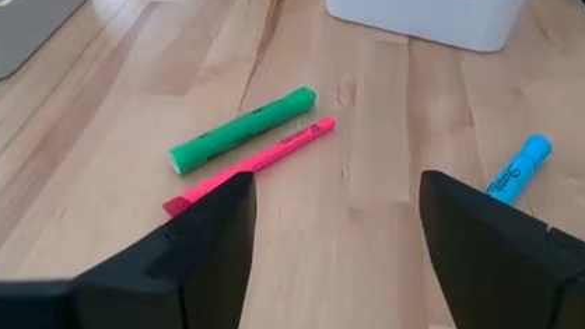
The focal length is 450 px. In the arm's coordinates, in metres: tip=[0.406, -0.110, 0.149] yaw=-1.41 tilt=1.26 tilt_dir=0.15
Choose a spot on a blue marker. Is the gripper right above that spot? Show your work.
Blue marker: pixel (507, 188)
Where the gripper would land: below the image
Offset right in the image ≈ 0.123 m
Offset up in the image ≈ 0.122 m
Image right, in the arm's axes = (cos(yaw), sin(yaw)) = (cos(-1.41), sin(-1.41)) = (0.160, -0.987)
Image up, in the arm's axes = (-sin(yaw), cos(yaw)) = (0.987, 0.160)
Move = offset right · image right + offset up · image up = 0.123 · (0.160, -0.987) + 0.122 · (0.987, 0.160) = (0.140, -0.102) m
Goal = tip + move = (0.406, -0.110) + (0.140, -0.102) = (0.546, -0.212) m
Distance to move = √(0.140² + (-0.102)²) = 0.173 m
Lined up (within 0.02 m)? 0.173 ≥ 0.02, so no
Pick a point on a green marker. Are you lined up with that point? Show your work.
Green marker: pixel (230, 135)
Where the gripper would land: below the image
Offset right in the image ≈ -0.057 m
Offset up in the image ≈ 0.171 m
Image right, in the arm's axes = (cos(yaw), sin(yaw)) = (cos(-1.41), sin(-1.41)) = (0.160, -0.987)
Image up, in the arm's axes = (-sin(yaw), cos(yaw)) = (0.987, 0.160)
Move = offset right · image right + offset up · image up = -0.057 · (0.160, -0.987) + 0.171 · (0.987, 0.160) = (0.160, 0.084) m
Goal = tip + move = (0.406, -0.110) + (0.160, 0.084) = (0.566, -0.026) m
Distance to move = √(0.160² + 0.084²) = 0.181 m
Lined up (within 0.02 m)? 0.181 ≥ 0.02, so no
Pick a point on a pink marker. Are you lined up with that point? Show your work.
Pink marker: pixel (263, 158)
Where the gripper would land: below the image
Offset right in the image ≈ -0.032 m
Offset up in the image ≈ 0.154 m
Image right, in the arm's axes = (cos(yaw), sin(yaw)) = (cos(-1.41), sin(-1.41)) = (0.160, -0.987)
Image up, in the arm's axes = (-sin(yaw), cos(yaw)) = (0.987, 0.160)
Move = offset right · image right + offset up · image up = -0.032 · (0.160, -0.987) + 0.154 · (0.987, 0.160) = (0.147, 0.056) m
Goal = tip + move = (0.406, -0.110) + (0.147, 0.056) = (0.553, -0.054) m
Distance to move = √(0.147² + 0.056²) = 0.157 m
Lined up (within 0.02 m)? 0.157 ≥ 0.02, so no
